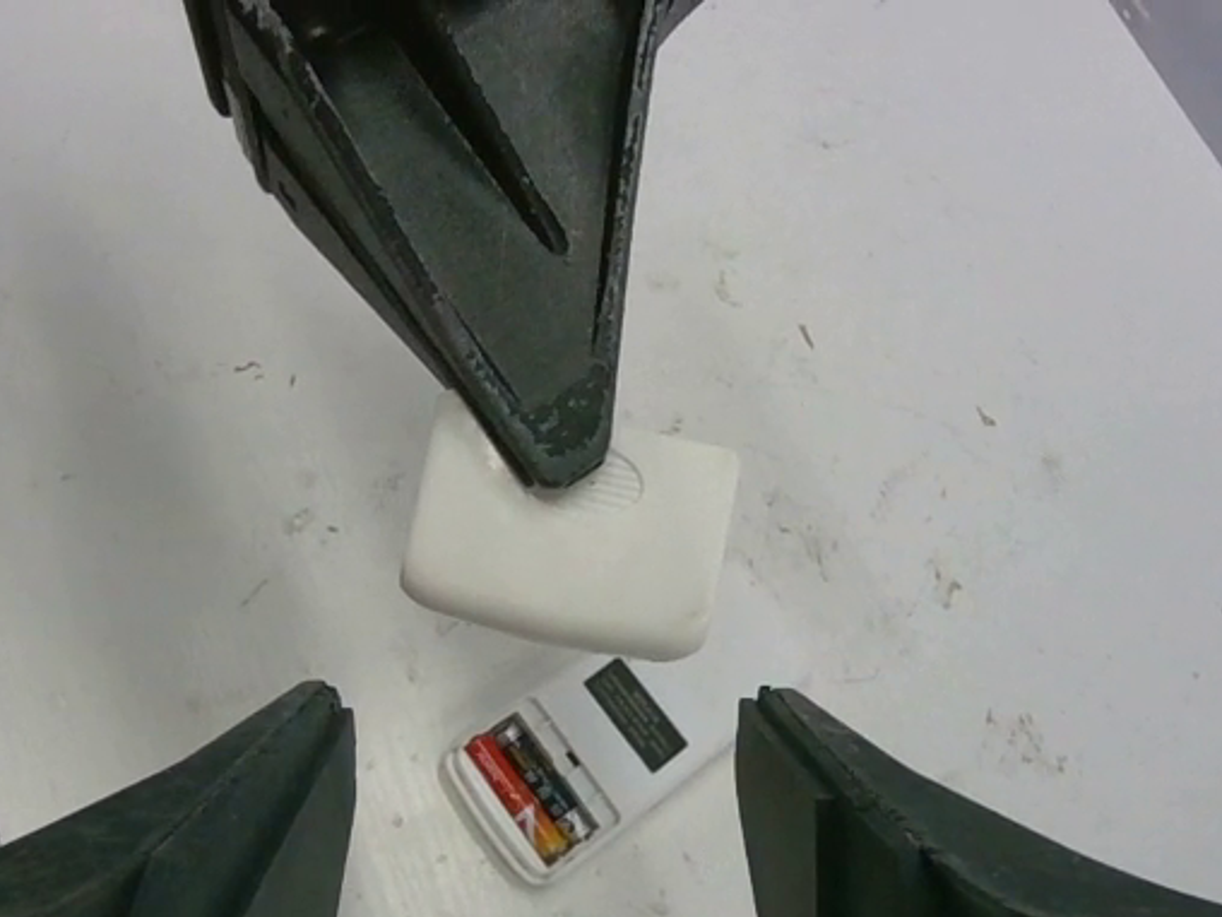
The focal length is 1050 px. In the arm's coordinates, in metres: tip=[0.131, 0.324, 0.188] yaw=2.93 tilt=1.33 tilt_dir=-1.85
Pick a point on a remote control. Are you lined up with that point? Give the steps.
Remote control: at (612, 752)
Spot straight below the gripper: (371, 898)
Error right in the image ≈ 0.070 m
Error up in the image ≈ 0.046 m
Image right, in the arm's axes = (cos(yaw), sin(yaw)) = (cos(2.93), sin(2.93)) = (-0.978, 0.210)
Image up, in the arm's axes = (-sin(yaw), cos(yaw)) = (-0.210, -0.978)
Move = error right * image right + error up * image up = 0.070 * (-0.978, 0.210) + 0.046 * (-0.210, -0.978) = (-0.078, -0.030) m
Goal = tip + move = (0.131, 0.324) + (-0.078, -0.030) = (0.053, 0.294) m
Distance to move = sqrt((-0.078)^2 + (-0.030)^2) = 0.084 m
Lined up (within 0.02 m)? 0.084 >= 0.02, so no
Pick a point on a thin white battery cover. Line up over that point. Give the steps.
Thin white battery cover: at (576, 549)
Spot straight below the gripper: (371, 898)
Error right in the image ≈ 0.004 m
Error up in the image ≈ 0.024 m
Image right, in the arm's axes = (cos(yaw), sin(yaw)) = (cos(2.93), sin(2.93)) = (-0.978, 0.210)
Image up, in the arm's axes = (-sin(yaw), cos(yaw)) = (-0.210, -0.978)
Move = error right * image right + error up * image up = 0.004 * (-0.978, 0.210) + 0.024 * (-0.210, -0.978) = (-0.009, -0.023) m
Goal = tip + move = (0.131, 0.324) + (-0.009, -0.023) = (0.122, 0.301) m
Distance to move = sqrt((-0.009)^2 + (-0.023)^2) = 0.025 m
Lined up before moving (within 0.02 m)? 0.025 >= 0.02, so no
